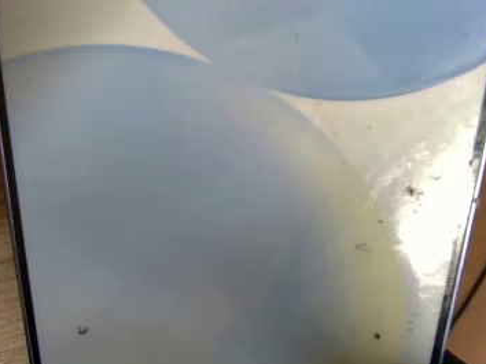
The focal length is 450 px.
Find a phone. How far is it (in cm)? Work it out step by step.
Location: (245, 128)
Edge pixels: (13, 236), (467, 236)
Size in the image = 467 - 13 = 454 px
Physical size ≈ 7.2 cm
Depth = focal length × physical size / size in the image = 450 × 7.2 / 454 = 7.1 cm
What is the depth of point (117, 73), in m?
0.061
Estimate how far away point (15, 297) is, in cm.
16.9
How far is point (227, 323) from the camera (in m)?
0.074
